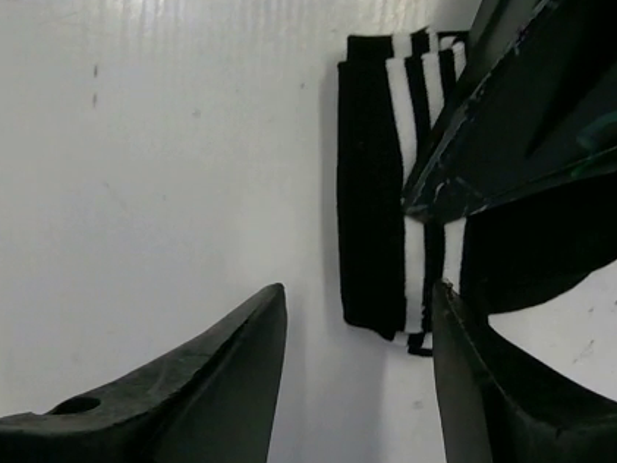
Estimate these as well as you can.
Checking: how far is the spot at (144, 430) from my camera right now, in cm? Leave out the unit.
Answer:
6.7
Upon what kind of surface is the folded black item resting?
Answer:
A smooth white surface
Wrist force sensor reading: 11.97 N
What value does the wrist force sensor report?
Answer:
11.97 N
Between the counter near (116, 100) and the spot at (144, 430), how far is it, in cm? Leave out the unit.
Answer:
12.1
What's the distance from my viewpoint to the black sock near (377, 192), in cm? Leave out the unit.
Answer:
16.1
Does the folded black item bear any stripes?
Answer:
Yes, the folded black item bears white stripes.
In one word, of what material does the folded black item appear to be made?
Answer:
Fabric
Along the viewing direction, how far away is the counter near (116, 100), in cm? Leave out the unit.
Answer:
16.7
